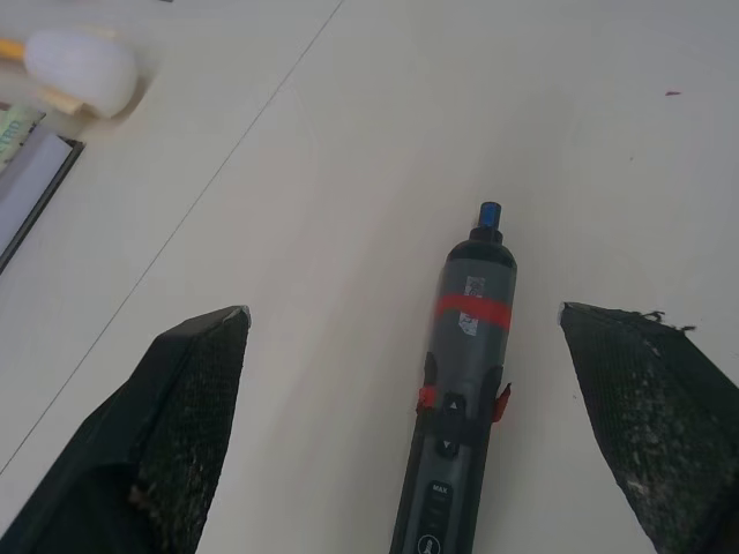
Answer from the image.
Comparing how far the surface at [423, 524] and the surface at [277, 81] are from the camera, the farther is the surface at [277, 81].
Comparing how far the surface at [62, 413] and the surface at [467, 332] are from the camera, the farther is the surface at [62, 413].
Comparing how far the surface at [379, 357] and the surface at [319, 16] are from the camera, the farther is the surface at [319, 16].
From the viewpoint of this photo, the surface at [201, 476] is 7.2 centimetres away.
